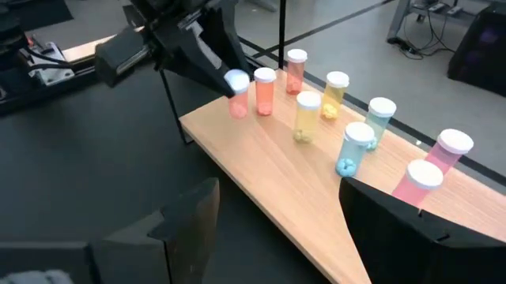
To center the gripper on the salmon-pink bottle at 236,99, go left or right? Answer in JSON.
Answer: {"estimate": "left"}
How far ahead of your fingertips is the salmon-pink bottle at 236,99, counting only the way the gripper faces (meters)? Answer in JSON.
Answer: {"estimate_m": 0.185}
